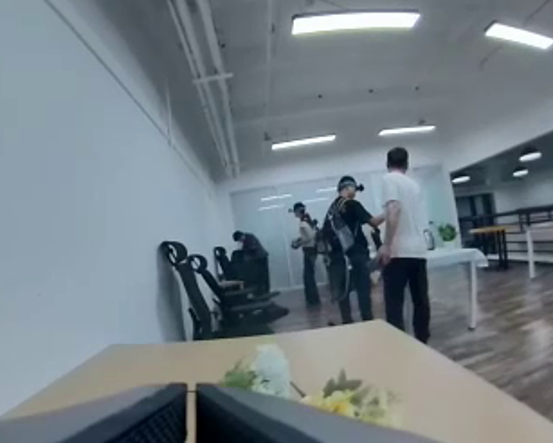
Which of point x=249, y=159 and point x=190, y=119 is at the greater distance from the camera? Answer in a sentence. Of point x=249, y=159 and point x=190, y=119, the more remote from the camera is point x=249, y=159.
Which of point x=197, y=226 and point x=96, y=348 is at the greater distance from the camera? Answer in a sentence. Of point x=197, y=226 and point x=96, y=348, the more remote from the camera is point x=197, y=226.
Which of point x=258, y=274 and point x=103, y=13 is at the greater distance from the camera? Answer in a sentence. Of point x=258, y=274 and point x=103, y=13, the more remote from the camera is point x=258, y=274.
